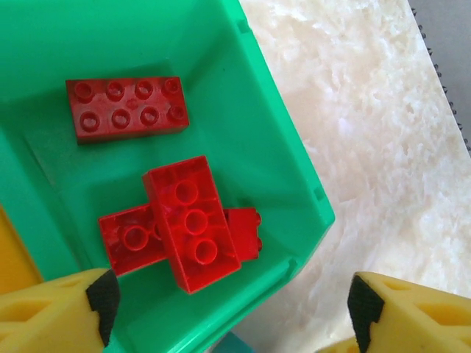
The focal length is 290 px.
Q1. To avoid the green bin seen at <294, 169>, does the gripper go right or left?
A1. Left.

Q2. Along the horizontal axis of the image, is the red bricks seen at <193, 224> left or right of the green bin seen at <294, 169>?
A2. Left.

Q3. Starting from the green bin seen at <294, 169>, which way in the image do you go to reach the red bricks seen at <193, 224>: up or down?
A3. Down.

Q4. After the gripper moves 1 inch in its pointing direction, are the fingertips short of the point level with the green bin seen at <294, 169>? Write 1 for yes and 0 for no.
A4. 1

